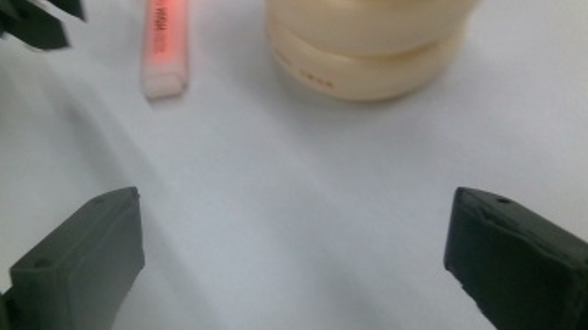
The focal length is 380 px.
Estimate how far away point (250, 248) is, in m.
0.172
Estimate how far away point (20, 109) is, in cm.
22.4
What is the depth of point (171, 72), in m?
0.204
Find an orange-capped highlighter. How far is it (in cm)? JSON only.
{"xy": [166, 28], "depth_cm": 21.6}
